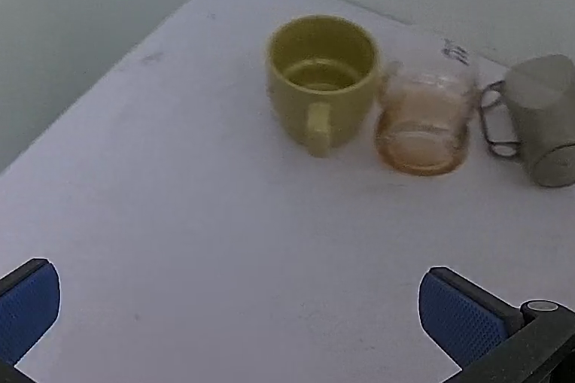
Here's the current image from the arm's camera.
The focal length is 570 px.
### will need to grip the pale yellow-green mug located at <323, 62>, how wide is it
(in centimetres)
7.8 centimetres.

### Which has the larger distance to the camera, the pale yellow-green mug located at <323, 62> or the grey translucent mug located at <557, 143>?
The pale yellow-green mug.

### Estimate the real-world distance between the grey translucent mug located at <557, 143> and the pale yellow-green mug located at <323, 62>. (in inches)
7.8 inches.

